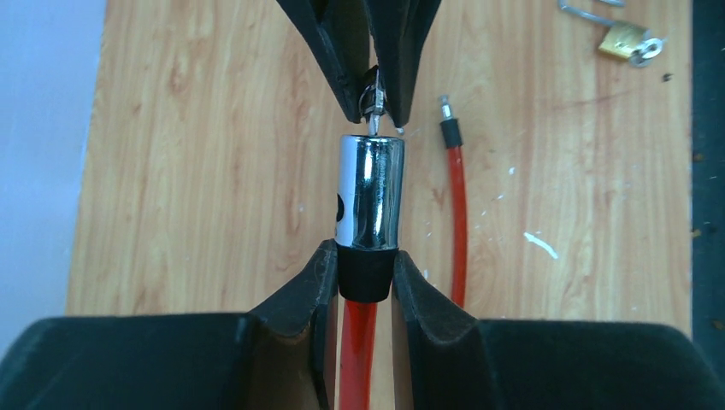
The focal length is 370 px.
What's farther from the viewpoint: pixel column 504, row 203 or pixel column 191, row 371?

pixel column 504, row 203

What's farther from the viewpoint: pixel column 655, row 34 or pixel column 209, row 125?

pixel column 209, row 125

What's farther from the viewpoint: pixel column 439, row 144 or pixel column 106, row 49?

pixel column 106, row 49

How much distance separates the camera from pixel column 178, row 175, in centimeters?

46.4

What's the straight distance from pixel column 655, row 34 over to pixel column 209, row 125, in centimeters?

47.1

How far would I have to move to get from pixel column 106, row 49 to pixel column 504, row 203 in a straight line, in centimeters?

58.5

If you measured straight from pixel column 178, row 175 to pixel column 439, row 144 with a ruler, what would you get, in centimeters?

32.6

